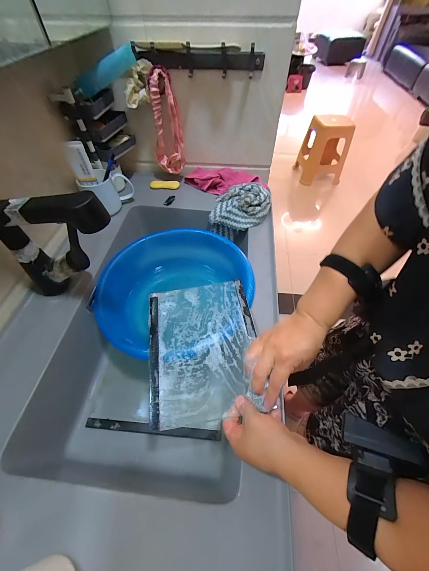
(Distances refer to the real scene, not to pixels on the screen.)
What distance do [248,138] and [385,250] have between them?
503 mm

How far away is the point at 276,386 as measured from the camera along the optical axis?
1.072 feet

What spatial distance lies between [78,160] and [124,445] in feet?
1.923

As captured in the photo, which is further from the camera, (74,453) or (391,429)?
(74,453)

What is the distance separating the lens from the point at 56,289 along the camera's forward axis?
1.561ft

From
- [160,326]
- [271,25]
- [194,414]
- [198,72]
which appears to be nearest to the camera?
[194,414]

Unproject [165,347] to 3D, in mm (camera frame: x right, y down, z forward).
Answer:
(-84, 107, 412)

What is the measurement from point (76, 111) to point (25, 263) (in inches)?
14.08

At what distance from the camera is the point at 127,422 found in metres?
0.459

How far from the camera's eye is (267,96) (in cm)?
56.9

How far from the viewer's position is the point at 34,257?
41.1cm

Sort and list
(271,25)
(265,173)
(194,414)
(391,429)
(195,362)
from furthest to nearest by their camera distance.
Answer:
(265,173) → (271,25) → (195,362) → (194,414) → (391,429)

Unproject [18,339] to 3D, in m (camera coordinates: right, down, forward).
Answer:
(-0.358, 0.098, 0.437)

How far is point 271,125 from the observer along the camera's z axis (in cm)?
61.6

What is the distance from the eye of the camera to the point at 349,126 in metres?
1.794

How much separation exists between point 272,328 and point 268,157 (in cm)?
55.1

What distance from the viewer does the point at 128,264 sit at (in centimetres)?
59.1

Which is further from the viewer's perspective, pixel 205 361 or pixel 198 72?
pixel 198 72

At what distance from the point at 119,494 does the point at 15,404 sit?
222 mm

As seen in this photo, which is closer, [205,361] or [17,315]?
[205,361]

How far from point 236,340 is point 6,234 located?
0.402 metres

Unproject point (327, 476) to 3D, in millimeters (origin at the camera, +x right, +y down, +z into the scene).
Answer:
(110, 187, 234)

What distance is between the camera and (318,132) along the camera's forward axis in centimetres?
186.1
